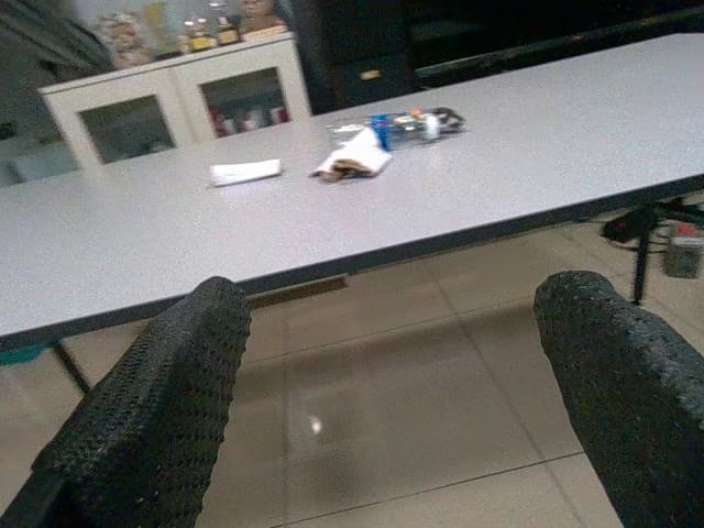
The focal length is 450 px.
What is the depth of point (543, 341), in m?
0.100
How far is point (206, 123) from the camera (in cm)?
131.1
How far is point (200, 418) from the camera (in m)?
0.073
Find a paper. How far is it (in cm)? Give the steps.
Location: (223, 175)
Endpoints: (211, 176), (281, 169)
Size in the image = sqrt((281 - 211)**2 + (176 - 169)**2) = 70 px
Real size ~ 9.9 cm
Depth = focal length * real size / size in the image = 450 * 9.9 / 70 = 63.6 cm
